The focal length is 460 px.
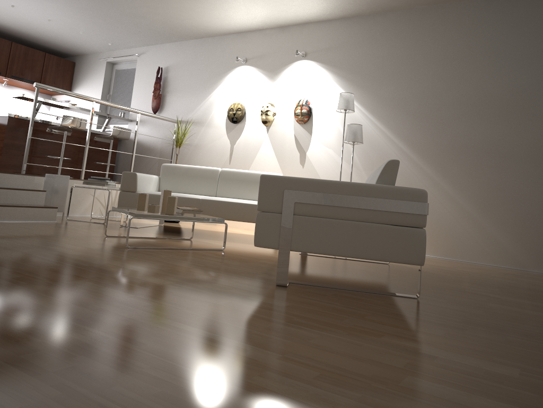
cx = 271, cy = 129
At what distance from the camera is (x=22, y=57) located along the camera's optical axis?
815 centimetres

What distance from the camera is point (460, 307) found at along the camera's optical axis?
7.70 feet

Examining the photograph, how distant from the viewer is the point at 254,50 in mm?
6661

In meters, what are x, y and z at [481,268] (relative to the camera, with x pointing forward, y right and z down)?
(4.23, 1.91, 1.26)

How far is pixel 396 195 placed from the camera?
2.43m

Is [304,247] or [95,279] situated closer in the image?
[95,279]

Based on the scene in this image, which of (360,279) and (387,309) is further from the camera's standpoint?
(360,279)

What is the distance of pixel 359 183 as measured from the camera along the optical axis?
2479 millimetres

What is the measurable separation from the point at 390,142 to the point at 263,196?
3149 mm

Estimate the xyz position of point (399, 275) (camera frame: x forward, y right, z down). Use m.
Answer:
(3.25, 0.90, 1.02)

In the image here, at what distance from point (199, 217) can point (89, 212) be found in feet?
9.40

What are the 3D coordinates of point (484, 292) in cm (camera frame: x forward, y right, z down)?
(289, 132, 101)

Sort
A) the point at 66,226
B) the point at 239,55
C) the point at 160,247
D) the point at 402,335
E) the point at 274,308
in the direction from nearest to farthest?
the point at 402,335 → the point at 274,308 → the point at 160,247 → the point at 66,226 → the point at 239,55

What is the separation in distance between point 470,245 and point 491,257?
8.7 inches

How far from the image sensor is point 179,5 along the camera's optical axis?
19.8ft

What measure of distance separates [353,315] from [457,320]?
1.60 feet

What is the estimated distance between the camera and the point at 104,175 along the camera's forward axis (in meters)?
7.59

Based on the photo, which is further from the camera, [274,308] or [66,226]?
[66,226]

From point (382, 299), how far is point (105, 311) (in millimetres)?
1360

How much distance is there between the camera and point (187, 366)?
1215 millimetres

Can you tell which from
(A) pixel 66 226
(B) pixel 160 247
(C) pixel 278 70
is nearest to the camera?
(B) pixel 160 247

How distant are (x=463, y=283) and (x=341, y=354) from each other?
2.10 metres

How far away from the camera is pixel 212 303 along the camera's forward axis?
1.93 m
